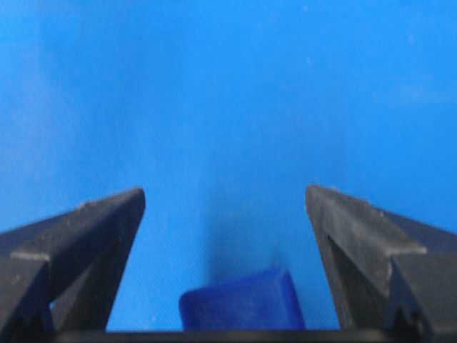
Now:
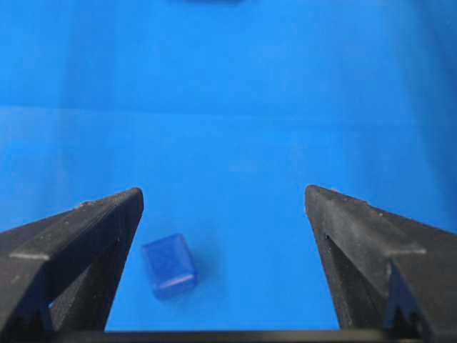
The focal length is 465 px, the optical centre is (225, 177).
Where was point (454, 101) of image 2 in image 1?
out of view
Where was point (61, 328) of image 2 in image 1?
on the gripper
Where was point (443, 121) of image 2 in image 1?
out of view
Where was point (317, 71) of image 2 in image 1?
out of view
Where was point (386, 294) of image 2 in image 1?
on the gripper
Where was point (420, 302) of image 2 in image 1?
on the gripper
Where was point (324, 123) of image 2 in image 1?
out of view
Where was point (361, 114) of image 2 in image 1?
out of view
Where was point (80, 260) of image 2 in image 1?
on the gripper
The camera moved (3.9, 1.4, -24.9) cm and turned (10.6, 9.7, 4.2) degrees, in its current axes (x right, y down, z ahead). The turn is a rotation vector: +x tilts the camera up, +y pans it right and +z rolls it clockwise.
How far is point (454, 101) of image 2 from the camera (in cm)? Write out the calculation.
Match in image 1: out of view, so can't triangulate
Depth by eye ~ 54.6 cm
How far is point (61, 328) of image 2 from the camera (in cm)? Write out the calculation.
Match in image 1: it moves with the camera, so can't triangulate
Depth by eye ~ 11.5 cm
